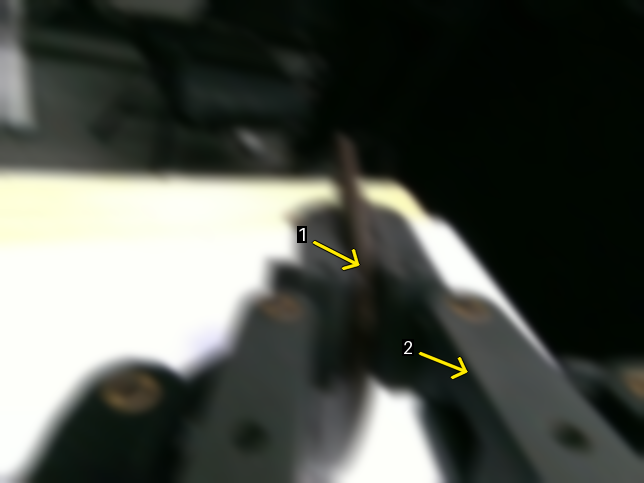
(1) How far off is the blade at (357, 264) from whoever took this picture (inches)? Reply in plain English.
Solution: 4 inches or so.
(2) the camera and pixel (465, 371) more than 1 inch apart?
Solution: Yes.
